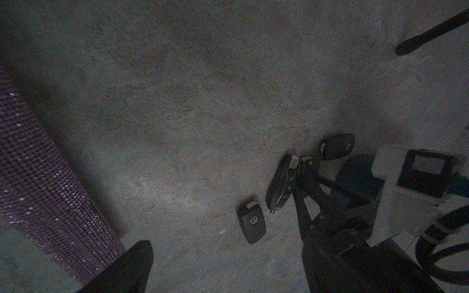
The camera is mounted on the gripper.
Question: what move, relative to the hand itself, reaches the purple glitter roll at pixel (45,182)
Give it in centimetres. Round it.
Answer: The fingertips need to go 11 cm to the left, 3 cm up and 2 cm forward.

